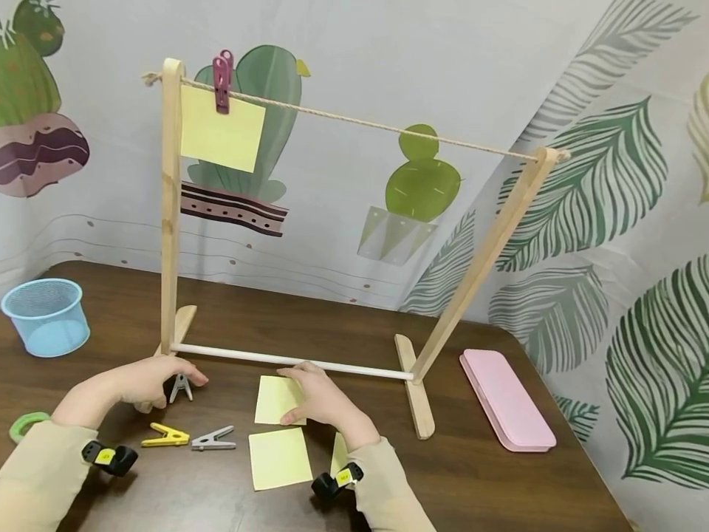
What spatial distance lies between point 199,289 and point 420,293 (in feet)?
1.55

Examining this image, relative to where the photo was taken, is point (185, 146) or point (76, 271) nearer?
point (185, 146)

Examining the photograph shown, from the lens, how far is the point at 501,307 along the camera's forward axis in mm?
804

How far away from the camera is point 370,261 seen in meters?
0.69

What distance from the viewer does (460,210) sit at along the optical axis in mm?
621

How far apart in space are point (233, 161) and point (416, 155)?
11.41 inches

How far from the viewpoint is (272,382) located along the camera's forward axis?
0.54 metres

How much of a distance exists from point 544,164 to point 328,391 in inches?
15.75

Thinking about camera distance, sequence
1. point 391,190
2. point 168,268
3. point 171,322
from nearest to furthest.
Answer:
point 168,268 < point 171,322 < point 391,190

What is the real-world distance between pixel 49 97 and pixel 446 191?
612mm

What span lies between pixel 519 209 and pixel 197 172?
0.47 metres

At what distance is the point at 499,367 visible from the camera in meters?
0.69

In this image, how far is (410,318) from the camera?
80.2cm

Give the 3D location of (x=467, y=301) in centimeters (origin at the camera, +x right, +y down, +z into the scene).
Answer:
(15.5, 5.5, 49.3)

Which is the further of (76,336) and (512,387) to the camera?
(512,387)

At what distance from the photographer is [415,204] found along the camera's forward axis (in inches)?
23.47

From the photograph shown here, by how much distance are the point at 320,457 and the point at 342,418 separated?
0.267 feet

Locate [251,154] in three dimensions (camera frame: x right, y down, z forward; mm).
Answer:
(-108, -130, 356)

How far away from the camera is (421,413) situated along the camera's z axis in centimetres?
57.4

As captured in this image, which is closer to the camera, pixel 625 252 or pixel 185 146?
pixel 185 146

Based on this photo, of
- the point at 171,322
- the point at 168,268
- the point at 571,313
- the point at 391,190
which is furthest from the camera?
the point at 571,313

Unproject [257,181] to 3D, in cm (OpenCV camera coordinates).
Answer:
(-16.0, -15.6, 56.3)

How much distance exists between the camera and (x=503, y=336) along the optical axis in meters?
0.83
